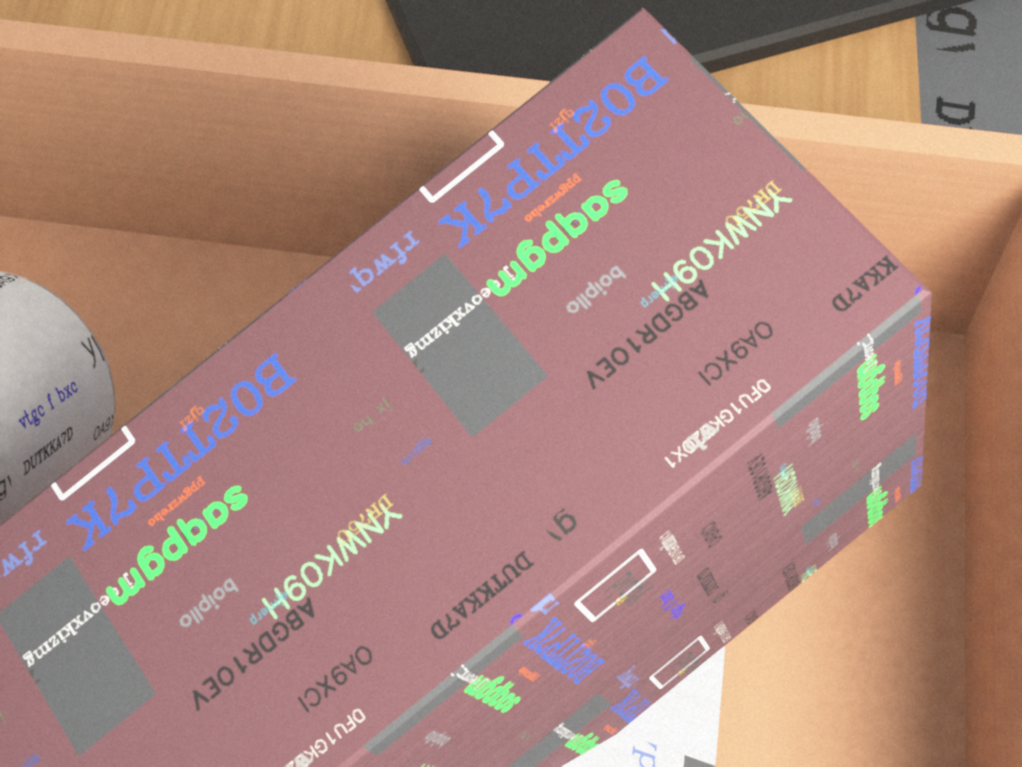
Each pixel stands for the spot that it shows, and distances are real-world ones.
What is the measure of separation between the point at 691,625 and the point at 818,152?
0.488 ft

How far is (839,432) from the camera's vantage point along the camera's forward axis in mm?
225

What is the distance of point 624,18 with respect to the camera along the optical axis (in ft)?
1.540

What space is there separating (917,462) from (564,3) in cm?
24.4

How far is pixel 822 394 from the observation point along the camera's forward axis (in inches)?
8.09

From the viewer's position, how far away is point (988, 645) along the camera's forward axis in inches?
13.85

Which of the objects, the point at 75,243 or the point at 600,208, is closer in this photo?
the point at 600,208

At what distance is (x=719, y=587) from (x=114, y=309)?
23.0cm

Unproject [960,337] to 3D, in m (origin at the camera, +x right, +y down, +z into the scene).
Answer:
(0.122, -0.012, 0.419)

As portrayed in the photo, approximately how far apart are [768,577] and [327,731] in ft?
0.318

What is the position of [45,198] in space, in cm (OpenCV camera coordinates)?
(-12.9, -5.1, 42.9)

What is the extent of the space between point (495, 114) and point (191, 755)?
0.205 m

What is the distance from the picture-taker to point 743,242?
20.9 cm

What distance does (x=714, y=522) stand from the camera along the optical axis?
0.723 ft

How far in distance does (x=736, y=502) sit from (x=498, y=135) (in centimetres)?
6.3

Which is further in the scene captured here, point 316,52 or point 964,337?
point 316,52

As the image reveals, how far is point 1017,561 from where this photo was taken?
1.103ft

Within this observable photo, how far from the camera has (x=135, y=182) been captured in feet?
1.366

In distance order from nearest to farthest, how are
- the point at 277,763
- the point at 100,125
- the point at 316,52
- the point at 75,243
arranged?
the point at 277,763 < the point at 100,125 < the point at 75,243 < the point at 316,52

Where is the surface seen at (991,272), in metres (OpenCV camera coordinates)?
(0.123, -0.028, 0.394)

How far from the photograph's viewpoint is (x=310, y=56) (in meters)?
0.375

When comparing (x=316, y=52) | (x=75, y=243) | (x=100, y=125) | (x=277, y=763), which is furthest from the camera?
(x=316, y=52)

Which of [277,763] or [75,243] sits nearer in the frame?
[277,763]
